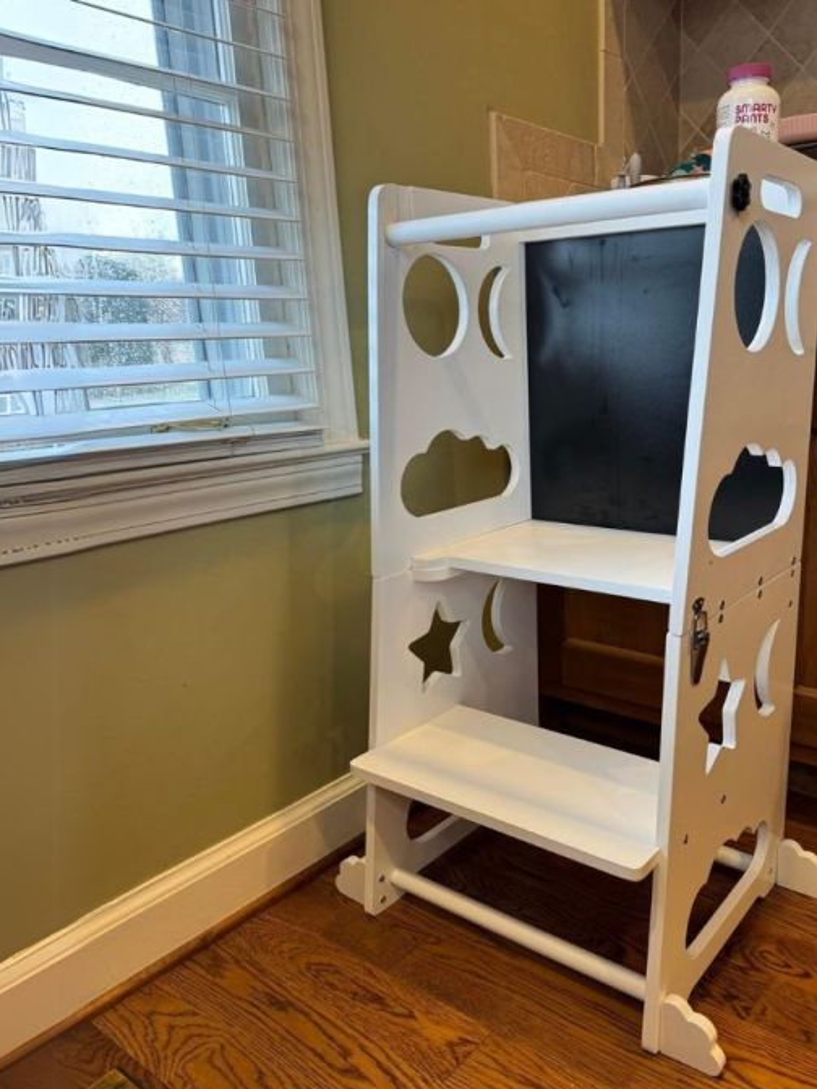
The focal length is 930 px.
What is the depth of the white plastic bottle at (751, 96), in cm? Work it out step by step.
Edge pixels: (762, 63), (762, 135)
Real size ≈ 12.1 cm
Size in the image = 135 - 63 = 72 px
Depth = focal length · real size / size in the image = 930 · 12.1 / 72 = 156.3 cm
